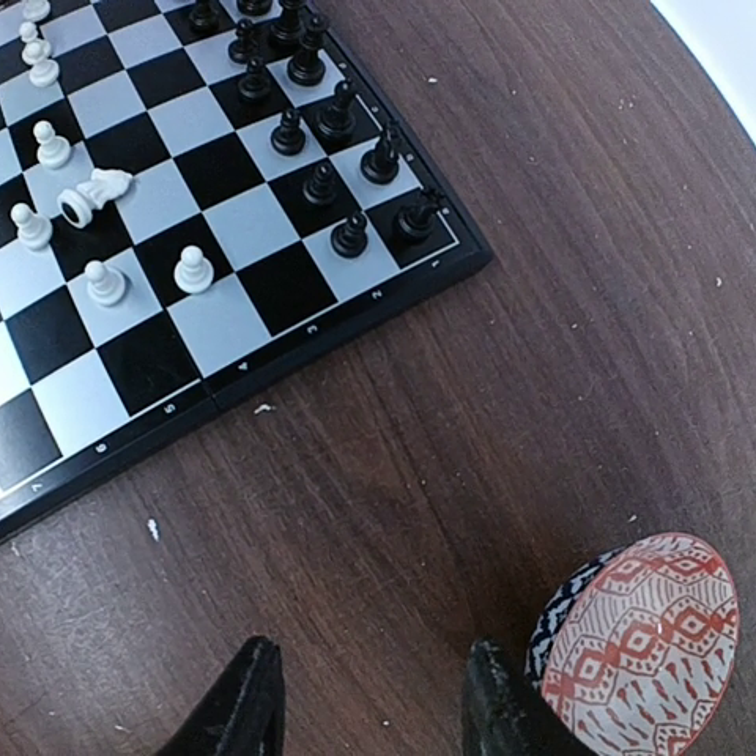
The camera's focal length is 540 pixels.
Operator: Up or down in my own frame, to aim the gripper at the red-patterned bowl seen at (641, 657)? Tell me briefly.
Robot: It's down.
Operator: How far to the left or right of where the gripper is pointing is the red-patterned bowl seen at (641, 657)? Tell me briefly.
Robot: Roughly 5.5 in to the right.
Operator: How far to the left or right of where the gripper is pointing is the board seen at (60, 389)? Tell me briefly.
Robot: Roughly 4.8 in to the left.
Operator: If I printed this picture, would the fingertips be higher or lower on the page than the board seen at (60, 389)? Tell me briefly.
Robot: In the picture, the fingertips appear lower than the board seen at (60, 389).
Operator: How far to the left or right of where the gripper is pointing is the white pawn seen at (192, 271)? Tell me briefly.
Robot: Roughly 2.7 in to the left.
